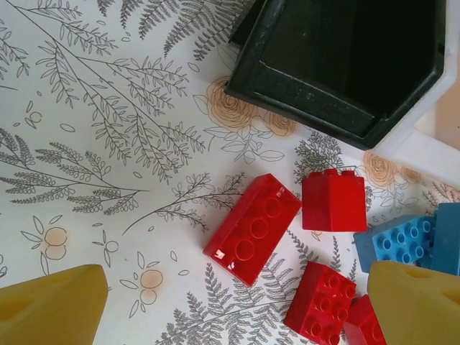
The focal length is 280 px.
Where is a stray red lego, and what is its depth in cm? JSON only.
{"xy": [333, 197], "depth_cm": 18.8}
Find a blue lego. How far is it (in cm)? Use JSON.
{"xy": [401, 240], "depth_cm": 21.8}
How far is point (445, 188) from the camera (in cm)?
28.1
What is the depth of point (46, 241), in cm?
15.0
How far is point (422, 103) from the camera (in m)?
0.168
